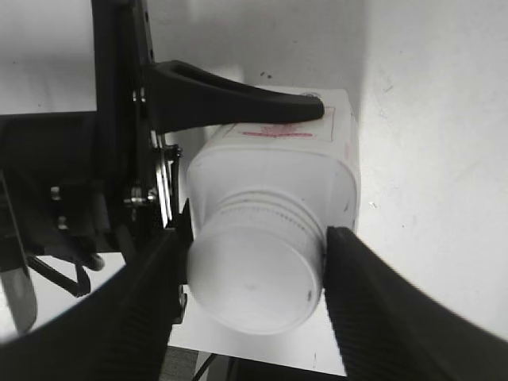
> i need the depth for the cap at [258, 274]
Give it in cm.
Seen from the camera, the cap at [258, 274] lies at a depth of 11 centimeters.
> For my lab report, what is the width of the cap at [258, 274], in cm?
From the image, the width of the cap at [258, 274] is estimated at 4 centimeters.
